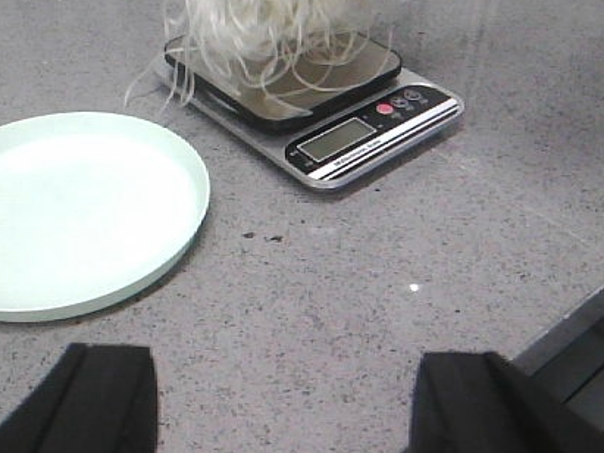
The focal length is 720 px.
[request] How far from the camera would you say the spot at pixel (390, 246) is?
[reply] The spot at pixel (390, 246) sits about 17.1 in away.
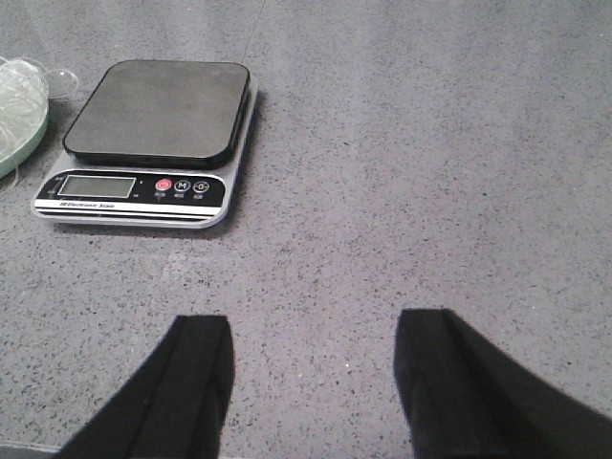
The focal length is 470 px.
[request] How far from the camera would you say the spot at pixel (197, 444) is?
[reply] The spot at pixel (197, 444) sits about 2.9 in away.
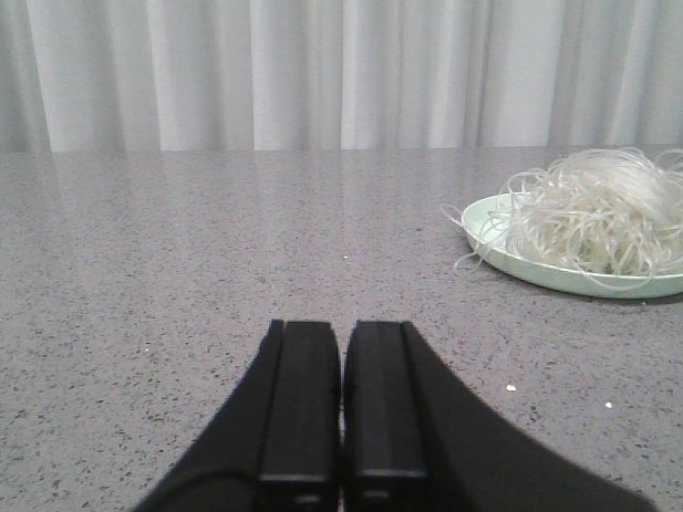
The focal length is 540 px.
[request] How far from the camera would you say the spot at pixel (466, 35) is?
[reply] The spot at pixel (466, 35) sits about 28.9 in away.
